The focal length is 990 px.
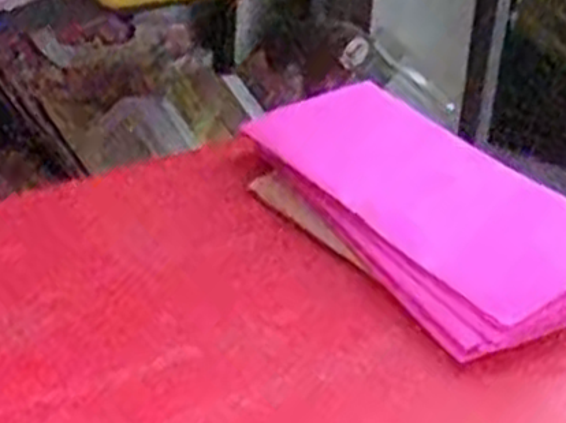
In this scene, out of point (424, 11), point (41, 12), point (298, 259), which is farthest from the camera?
point (424, 11)

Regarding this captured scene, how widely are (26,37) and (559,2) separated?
85.3 centimetres

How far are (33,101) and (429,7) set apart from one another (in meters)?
0.593

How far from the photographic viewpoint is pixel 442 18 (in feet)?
4.868

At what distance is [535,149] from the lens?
6.113 ft

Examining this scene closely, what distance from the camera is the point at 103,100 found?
1.319m

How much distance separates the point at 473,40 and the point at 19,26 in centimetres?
67.0

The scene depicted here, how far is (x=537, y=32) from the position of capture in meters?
1.689

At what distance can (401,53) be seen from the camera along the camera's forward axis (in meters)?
1.548

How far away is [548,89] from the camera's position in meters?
1.776

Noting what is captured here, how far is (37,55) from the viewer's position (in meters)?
1.285

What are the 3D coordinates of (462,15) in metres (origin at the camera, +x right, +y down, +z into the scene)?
(0.273, -0.298, 1.488)

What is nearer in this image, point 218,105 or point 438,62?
point 218,105

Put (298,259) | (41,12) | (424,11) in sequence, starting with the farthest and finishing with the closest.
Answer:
1. (424,11)
2. (41,12)
3. (298,259)

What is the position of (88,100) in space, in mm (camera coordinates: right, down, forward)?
(-255, -146, 1313)

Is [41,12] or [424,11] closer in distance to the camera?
[41,12]

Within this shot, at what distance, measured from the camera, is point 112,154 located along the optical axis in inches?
50.55

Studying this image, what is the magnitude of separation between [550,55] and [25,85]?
89.1 centimetres

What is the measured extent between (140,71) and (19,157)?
0.192 metres

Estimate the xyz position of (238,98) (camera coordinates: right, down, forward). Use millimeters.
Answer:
(-60, -152, 1340)

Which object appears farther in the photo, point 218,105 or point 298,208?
point 218,105

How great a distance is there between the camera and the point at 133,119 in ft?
4.139

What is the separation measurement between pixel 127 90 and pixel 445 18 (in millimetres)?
496
